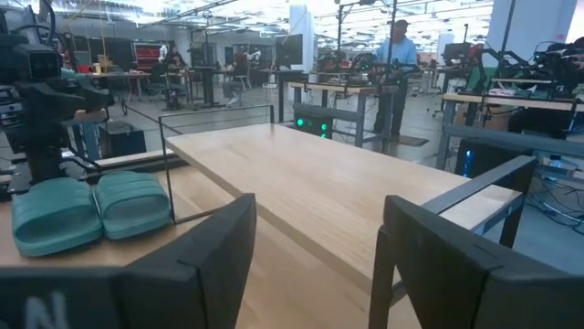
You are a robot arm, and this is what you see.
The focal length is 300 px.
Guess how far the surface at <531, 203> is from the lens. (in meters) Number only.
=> 2.316
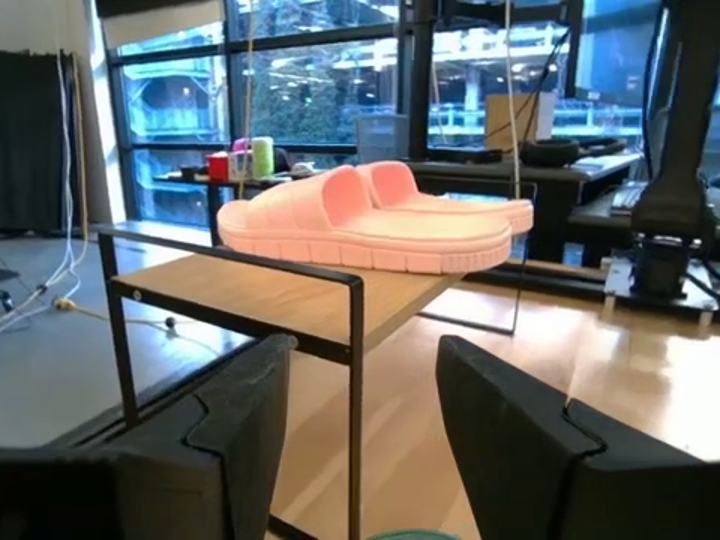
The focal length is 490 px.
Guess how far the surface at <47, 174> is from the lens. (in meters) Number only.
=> 3.946
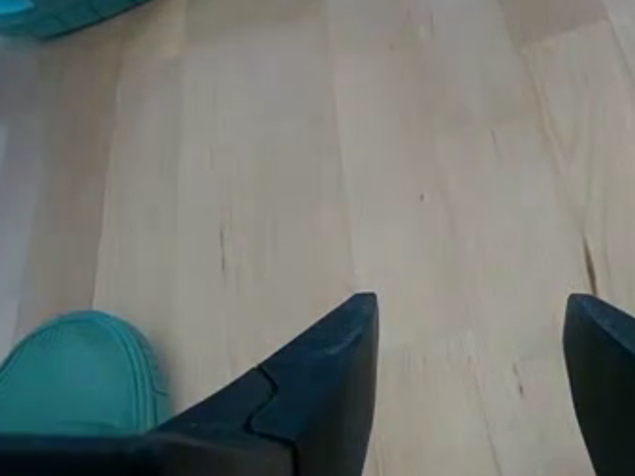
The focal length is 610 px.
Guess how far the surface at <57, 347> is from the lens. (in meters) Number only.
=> 0.289
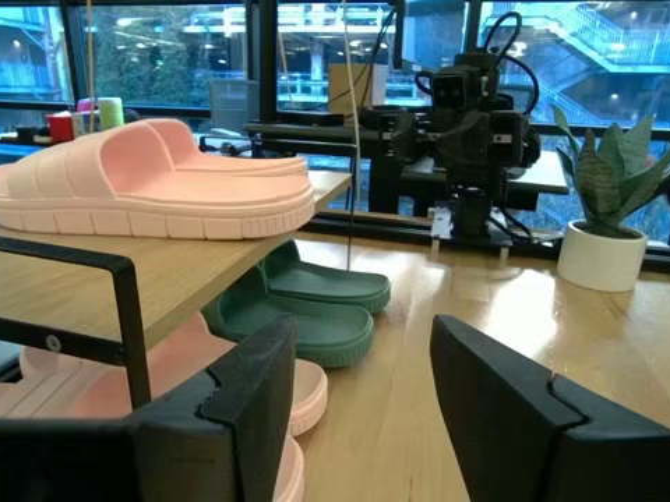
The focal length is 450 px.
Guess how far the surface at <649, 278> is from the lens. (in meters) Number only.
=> 0.669
